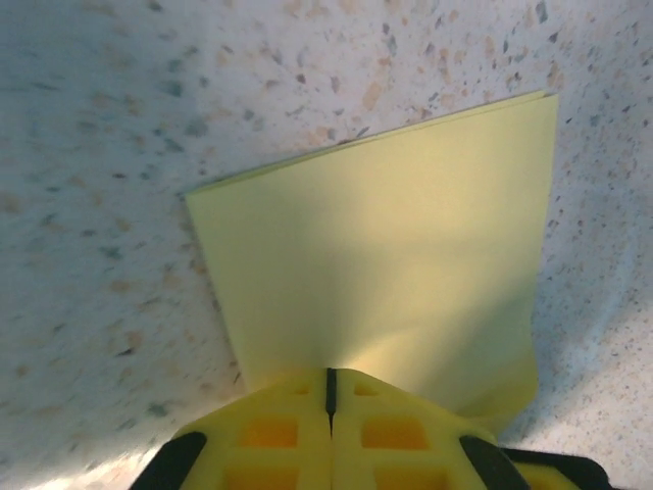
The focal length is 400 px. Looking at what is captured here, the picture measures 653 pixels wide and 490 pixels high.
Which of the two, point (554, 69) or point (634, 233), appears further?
point (634, 233)

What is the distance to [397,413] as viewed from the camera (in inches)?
2.78

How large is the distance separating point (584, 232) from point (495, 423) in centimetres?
7.7

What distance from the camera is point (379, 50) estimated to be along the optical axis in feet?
0.253

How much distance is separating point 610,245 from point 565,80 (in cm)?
7.2

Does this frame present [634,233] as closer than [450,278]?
No

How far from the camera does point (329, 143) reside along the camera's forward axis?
7.9 centimetres

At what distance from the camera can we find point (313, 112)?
76 millimetres

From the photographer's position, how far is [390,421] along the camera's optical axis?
7.1 cm

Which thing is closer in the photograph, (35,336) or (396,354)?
(35,336)

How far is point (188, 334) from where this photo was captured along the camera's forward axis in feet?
0.262

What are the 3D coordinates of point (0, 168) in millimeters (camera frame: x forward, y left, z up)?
(57, 47, 11)

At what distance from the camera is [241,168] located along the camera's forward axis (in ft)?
0.239

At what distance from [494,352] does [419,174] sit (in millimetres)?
77

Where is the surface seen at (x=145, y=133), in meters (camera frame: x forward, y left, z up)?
(0.064, 0.029, 0.018)

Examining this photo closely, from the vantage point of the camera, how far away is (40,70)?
5.5 cm

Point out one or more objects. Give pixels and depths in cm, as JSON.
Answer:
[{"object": "yellow paper", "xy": [379, 235], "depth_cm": 9.3}]

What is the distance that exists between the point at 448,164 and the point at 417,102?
0.018 meters
